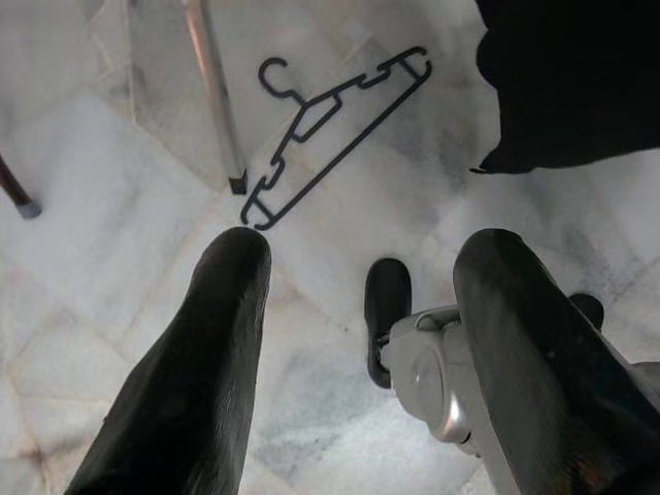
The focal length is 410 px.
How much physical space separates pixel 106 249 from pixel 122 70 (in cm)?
26.6

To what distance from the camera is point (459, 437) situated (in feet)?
0.907

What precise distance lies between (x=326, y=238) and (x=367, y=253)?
0.215ft

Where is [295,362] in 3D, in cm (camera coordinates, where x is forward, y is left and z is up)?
(63.4, 5.7, -17.0)

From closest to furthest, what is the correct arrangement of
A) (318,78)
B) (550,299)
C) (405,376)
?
1. (550,299)
2. (405,376)
3. (318,78)

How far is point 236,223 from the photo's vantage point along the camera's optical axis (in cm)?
62.1

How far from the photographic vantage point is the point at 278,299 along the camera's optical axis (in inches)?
24.77

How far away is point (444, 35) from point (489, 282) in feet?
2.055

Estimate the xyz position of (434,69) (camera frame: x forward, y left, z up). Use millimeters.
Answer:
(610, -150, 266)

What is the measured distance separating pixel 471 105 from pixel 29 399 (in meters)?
0.812

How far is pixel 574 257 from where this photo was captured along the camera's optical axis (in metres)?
0.628

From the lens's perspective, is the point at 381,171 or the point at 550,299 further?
the point at 381,171

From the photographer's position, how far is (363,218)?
62.3 cm

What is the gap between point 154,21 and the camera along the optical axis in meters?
0.600

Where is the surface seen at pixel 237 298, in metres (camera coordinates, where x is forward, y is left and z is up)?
(0.074, 0.017, -0.009)

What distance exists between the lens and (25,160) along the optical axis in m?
0.617

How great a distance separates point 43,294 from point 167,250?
8.03 inches

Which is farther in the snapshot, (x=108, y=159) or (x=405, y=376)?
(x=108, y=159)

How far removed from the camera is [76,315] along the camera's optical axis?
632 millimetres

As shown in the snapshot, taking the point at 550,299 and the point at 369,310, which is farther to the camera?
the point at 369,310

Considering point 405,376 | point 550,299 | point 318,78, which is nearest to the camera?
point 550,299

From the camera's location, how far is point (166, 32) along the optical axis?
60.1 centimetres

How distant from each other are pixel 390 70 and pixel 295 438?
0.574 m
